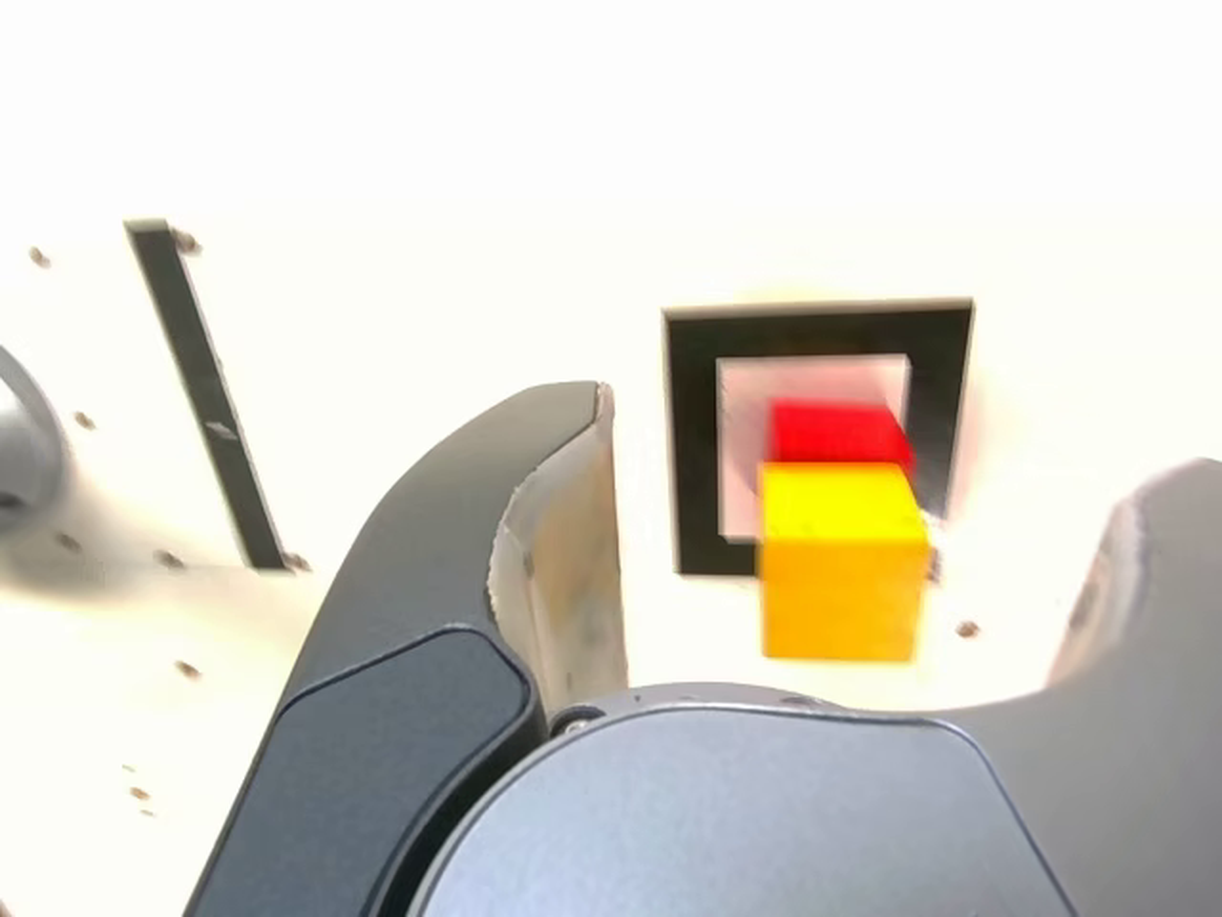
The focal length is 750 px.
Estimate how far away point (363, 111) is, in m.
0.235
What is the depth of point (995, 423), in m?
0.247
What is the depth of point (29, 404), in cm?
30.1
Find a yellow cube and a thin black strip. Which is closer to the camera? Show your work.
Yellow cube: at (846, 539), depth ≈ 18.9 cm
Thin black strip: at (155, 247), depth ≈ 26.7 cm
Depths: 18.9 < 26.7
Closer: yellow cube
